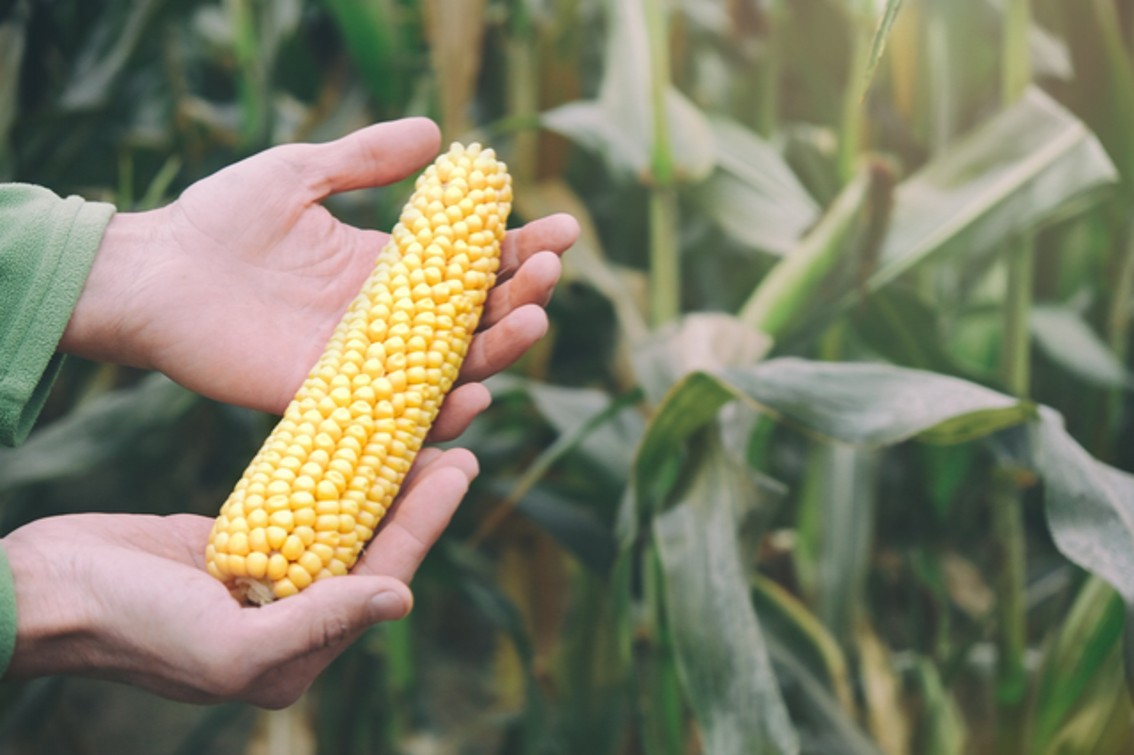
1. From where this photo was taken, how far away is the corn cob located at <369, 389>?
44.6 cm
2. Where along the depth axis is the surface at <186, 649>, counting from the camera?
40.1 cm
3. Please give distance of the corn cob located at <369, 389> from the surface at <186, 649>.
10.9 cm
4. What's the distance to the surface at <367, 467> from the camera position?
43.8 cm
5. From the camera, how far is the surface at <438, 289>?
46.5 cm
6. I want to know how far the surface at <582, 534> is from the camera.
61.9 cm
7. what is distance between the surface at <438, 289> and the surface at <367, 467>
7.4 cm
